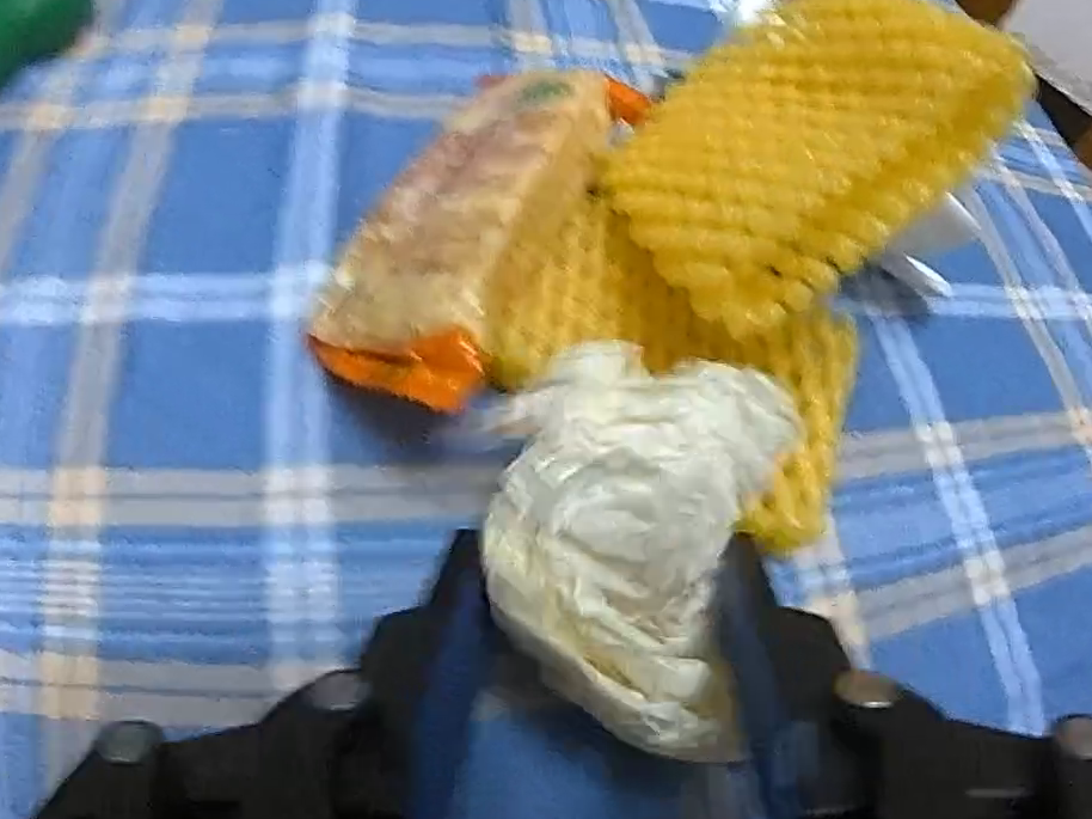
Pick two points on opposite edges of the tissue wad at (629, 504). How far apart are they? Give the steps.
Actual size ≈ 5.3 cm
Edge pixels: (591, 714), (653, 373)
Size in the image = √((653 - 591)² + (714 - 373)²) = 347 px
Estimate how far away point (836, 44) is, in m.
0.139
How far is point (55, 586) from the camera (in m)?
0.103
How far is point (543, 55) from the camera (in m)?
0.220
